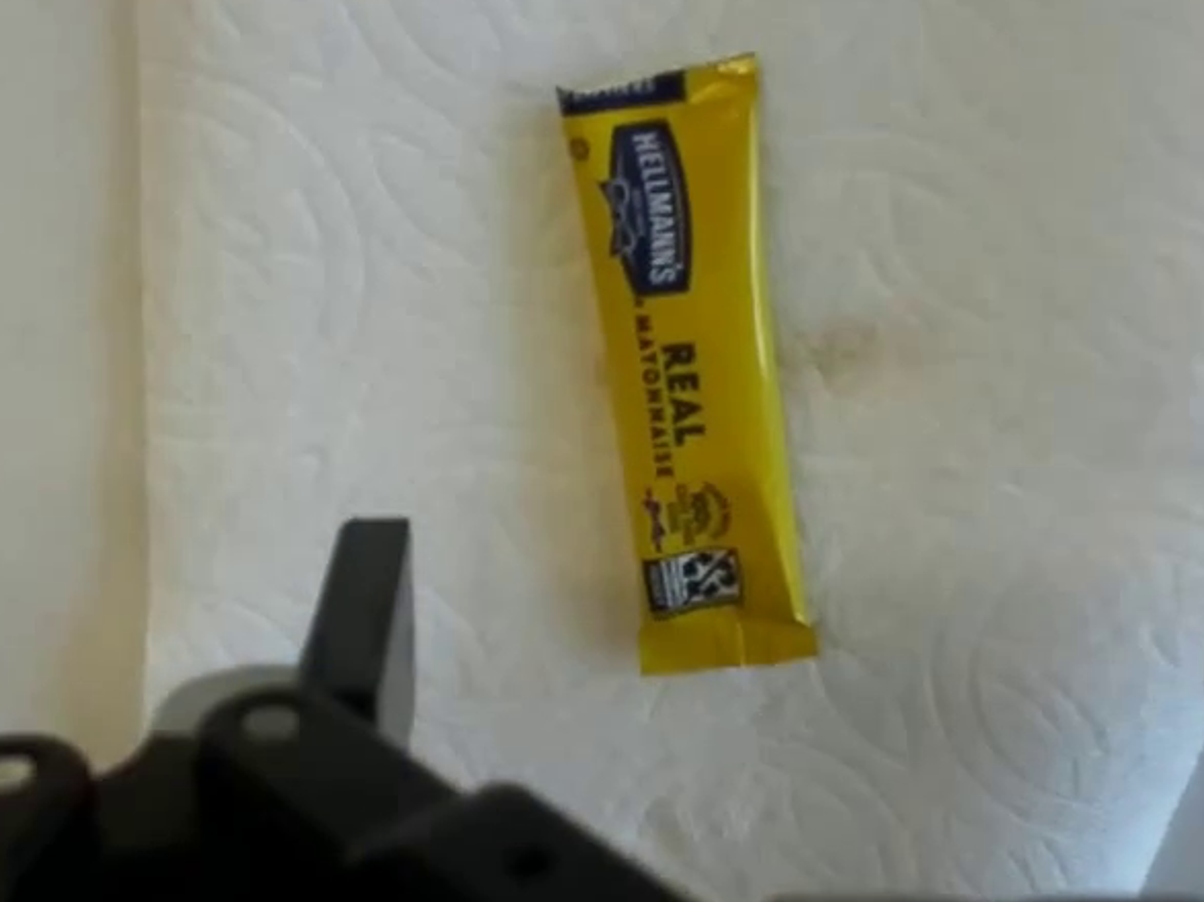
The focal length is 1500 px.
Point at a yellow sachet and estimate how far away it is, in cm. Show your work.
Location: (661, 130)
Edge pixels: (610, 377), (773, 357)
Apparent size = sqrt((773 - 610)**2 + (377 - 357)**2) = 164 px
Real size ~ 2.5 cm
Distance = focal length * real size / apparent size = 1500 * 2.5 / 164 = 22.9 cm
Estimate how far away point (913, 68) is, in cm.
21.2
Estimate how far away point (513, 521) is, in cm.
24.7
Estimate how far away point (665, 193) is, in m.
0.221
